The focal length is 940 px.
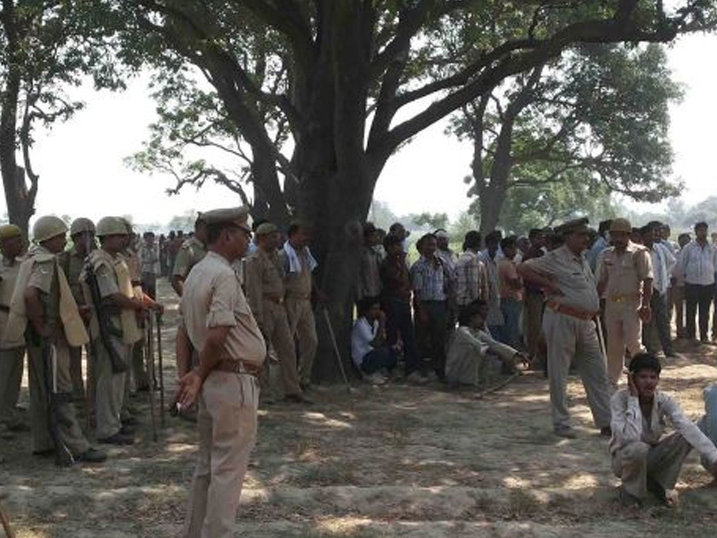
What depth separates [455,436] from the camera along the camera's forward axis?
835 centimetres

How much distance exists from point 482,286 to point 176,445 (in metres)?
4.90

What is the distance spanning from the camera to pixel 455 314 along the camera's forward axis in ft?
37.8

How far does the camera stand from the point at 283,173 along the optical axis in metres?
19.9

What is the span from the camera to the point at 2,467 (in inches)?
279

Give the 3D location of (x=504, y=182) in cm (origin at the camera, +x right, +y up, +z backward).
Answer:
(484, 287, -3138)

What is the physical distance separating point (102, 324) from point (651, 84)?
27341 mm

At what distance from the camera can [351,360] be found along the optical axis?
1117 cm

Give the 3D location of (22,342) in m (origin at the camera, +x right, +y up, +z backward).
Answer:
(-2.62, -0.57, -7.27)

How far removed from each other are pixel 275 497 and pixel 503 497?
1.54 m

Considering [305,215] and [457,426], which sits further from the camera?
[305,215]

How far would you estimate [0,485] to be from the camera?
649 cm

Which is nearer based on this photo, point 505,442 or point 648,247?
point 505,442

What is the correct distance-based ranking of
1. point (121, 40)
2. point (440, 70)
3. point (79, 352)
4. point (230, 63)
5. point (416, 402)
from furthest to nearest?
point (440, 70)
point (121, 40)
point (230, 63)
point (416, 402)
point (79, 352)

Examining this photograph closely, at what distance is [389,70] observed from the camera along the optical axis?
1213cm

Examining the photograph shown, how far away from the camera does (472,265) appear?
37.2 ft

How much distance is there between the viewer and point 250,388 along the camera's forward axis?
4.86 m

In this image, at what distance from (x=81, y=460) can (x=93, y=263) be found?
5.30ft

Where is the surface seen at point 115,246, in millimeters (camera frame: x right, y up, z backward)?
(-2014, 185, -7764)

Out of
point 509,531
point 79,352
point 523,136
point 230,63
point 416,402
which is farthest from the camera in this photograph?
point 523,136

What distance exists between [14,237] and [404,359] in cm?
532

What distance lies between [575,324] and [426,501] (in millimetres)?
2523

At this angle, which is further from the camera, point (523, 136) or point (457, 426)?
point (523, 136)
